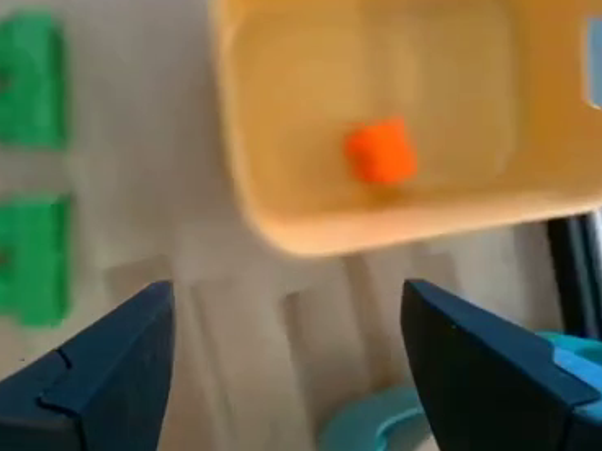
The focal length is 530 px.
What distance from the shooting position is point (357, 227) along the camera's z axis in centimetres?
27.0

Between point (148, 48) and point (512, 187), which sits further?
point (512, 187)

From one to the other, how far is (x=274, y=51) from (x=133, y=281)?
151mm

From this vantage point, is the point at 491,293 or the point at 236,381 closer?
the point at 236,381

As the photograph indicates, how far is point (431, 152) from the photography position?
332mm

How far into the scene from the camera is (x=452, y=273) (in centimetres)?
34.8

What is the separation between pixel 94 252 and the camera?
27.9 cm

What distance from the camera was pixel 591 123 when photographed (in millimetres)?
299

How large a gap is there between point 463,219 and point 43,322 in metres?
0.213

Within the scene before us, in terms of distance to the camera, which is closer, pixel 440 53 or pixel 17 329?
pixel 17 329

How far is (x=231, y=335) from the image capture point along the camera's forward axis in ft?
1.010

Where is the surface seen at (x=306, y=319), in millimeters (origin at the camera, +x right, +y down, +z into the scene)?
(2, 56, 321)

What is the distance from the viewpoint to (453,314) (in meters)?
0.090

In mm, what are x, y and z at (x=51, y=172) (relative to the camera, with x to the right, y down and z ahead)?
(-133, -28, 269)

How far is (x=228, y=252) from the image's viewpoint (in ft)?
0.993

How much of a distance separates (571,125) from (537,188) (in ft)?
0.129

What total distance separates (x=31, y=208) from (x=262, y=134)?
129mm

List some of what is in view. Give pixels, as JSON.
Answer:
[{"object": "orange bin", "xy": [285, 219]}]
